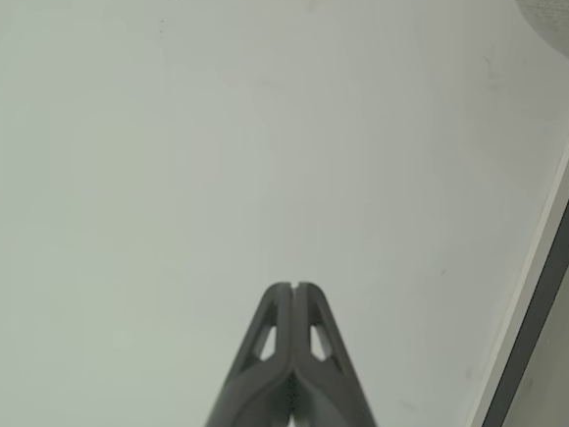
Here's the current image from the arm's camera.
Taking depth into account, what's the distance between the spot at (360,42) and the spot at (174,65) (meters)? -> About 0.224 meters.
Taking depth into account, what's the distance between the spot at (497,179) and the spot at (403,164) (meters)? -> About 0.138 meters.
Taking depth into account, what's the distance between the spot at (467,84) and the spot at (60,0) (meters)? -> About 0.489 meters.
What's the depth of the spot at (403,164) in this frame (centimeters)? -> Looks like 65.6 centimeters.
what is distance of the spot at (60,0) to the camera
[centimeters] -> 56.4 centimeters from the camera.
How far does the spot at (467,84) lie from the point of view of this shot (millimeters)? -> I'd estimate 616 millimeters.
